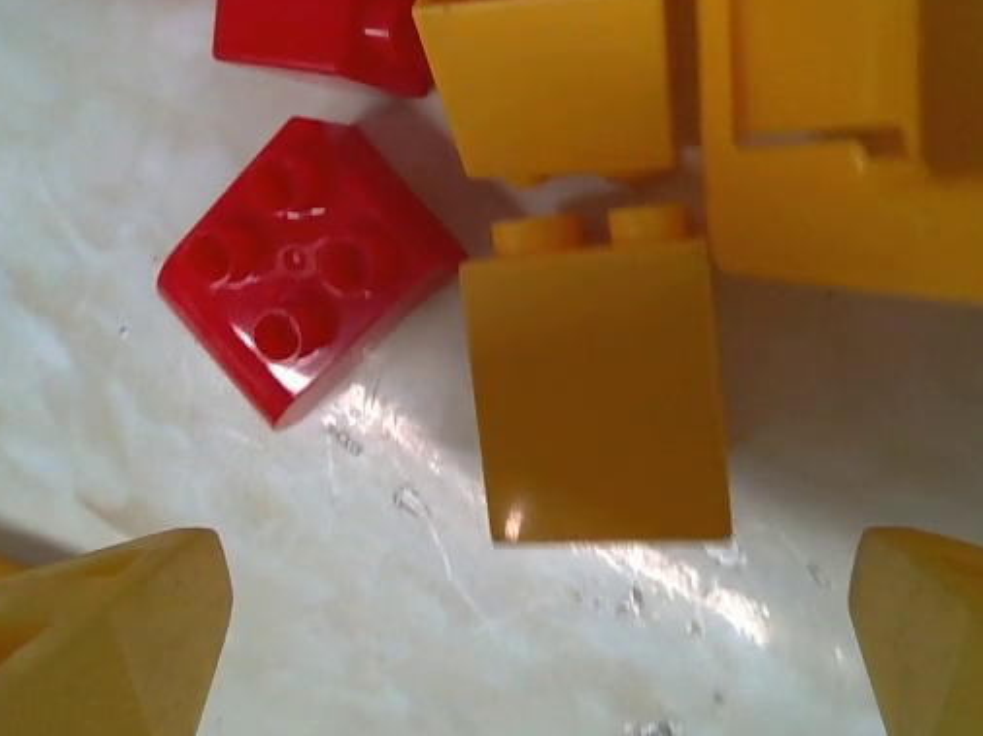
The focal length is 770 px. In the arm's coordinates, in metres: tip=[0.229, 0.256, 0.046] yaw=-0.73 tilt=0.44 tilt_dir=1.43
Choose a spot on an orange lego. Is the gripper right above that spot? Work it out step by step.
Orange lego: pixel (595, 389)
Where the gripper would land: (554, 542)
Error right in the picture ≈ 0.005 m
Error up in the picture ≈ 0.021 m
Picture right, in the arm's axes = (cos(yaw), sin(yaw)) = (cos(-0.73), sin(-0.73)) = (0.745, -0.667)
Picture up, in the arm's axes = (-sin(yaw), cos(yaw)) = (0.667, 0.745)
Move = error right × picture right + error up × picture up = 0.005 × (0.745, -0.667) + 0.021 × (0.667, 0.745) = (0.018, 0.012) m
New position = tip + move = (0.229, 0.256) + (0.018, 0.012) = (0.247, 0.268) m
Length of the move = √(0.018² + 0.012²) = 0.022 m
Lined up (within 0.02 m)? 0.022 ≥ 0.02, so no
